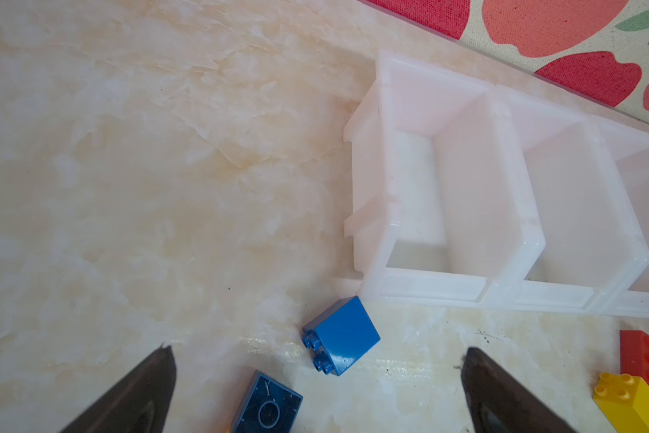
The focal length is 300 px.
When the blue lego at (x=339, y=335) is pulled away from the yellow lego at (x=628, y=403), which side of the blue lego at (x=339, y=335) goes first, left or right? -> Left.
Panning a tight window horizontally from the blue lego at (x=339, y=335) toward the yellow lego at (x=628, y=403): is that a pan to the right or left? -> Right.
